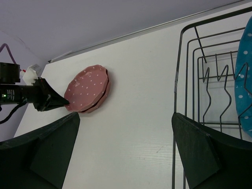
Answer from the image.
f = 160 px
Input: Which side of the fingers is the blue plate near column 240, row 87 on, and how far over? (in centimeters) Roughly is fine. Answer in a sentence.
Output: Taken left-right from the claw, the blue plate near column 240, row 87 is located 22 centimeters to the right.
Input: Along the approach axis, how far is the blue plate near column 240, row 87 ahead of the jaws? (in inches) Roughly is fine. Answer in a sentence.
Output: The forward offset of the blue plate near column 240, row 87 from the gripper's fingertips along the gripper's axis is 5 inches.
